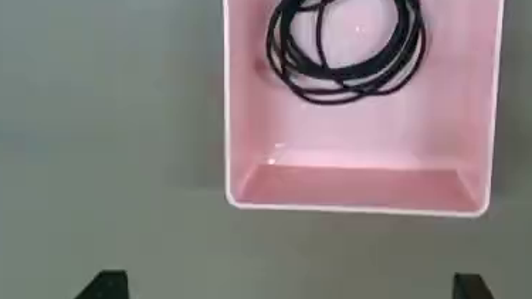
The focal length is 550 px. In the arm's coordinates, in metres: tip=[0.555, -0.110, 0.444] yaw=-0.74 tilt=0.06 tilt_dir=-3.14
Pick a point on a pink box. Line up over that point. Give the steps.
Pink box: at (356, 184)
Where the gripper would land: (340, 83)
Gap right in the image ≈ 0.018 m
Gap up in the image ≈ -0.100 m
Image right, in the arm's axes = (cos(yaw), sin(yaw)) = (cos(-0.74), sin(-0.74)) = (0.738, -0.674)
Image up, in the arm's axes = (-sin(yaw), cos(yaw)) = (0.674, 0.738)
Move = gap right * image right + gap up * image up = 0.018 * (0.738, -0.674) + (-0.100) * (0.674, 0.738) = (-0.054, -0.086) m
Target = tip + move = (0.555, -0.110) + (-0.054, -0.086) = (0.501, -0.196) m
Length of the move = sqrt((-0.054)^2 + (-0.086)^2) = 0.102 m
Lined up already (within 0.02 m)? 0.102 >= 0.02, so no
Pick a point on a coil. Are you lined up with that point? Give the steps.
Coil: at (348, 24)
Where the gripper would land: (340, 83)
Gap right in the image ≈ 0.008 m
Gap up in the image ≈ 0.062 m
Image right, in the arm's axes = (cos(yaw), sin(yaw)) = (cos(-0.74), sin(-0.74)) = (0.738, -0.674)
Image up, in the arm's axes = (-sin(yaw), cos(yaw)) = (0.674, 0.738)
Move = gap right * image right + gap up * image up = 0.008 * (0.738, -0.674) + 0.062 * (0.674, 0.738) = (0.048, 0.040) m
Target = tip + move = (0.555, -0.110) + (0.048, 0.040) = (0.603, -0.070) m
Length of the move = sqrt(0.048^2 + 0.040^2) = 0.062 m
Lined up (within 0.02 m)? 0.062 >= 0.02, so no
